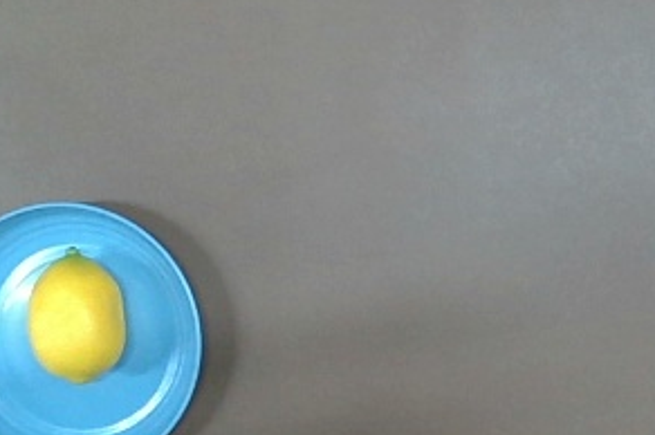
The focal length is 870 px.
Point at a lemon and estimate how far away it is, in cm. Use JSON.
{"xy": [75, 306], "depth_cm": 57.4}
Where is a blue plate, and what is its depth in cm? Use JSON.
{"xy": [54, 429], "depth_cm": 63.4}
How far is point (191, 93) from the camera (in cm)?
63.0
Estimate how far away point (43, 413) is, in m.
0.635
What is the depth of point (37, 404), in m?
0.635
